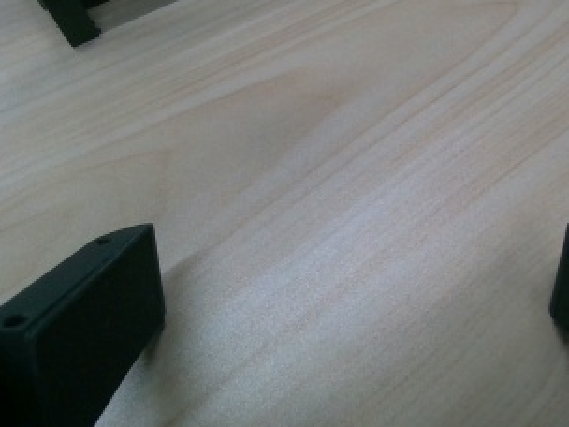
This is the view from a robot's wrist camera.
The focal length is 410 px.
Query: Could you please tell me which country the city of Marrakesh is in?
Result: Marrakesh is in Morocco.
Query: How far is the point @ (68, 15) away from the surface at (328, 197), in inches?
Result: approximately 6.1 inches
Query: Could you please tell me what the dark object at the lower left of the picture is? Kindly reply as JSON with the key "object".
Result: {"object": "gripper finger"}
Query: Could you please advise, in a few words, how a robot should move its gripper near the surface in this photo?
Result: Slowly, without scraping it.
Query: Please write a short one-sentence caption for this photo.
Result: A gripper's dark fingers hover over a pale surface with a wood-grain pattern.
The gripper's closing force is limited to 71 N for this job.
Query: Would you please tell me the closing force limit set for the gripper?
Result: The gripper's closing force is limited to 71 N.
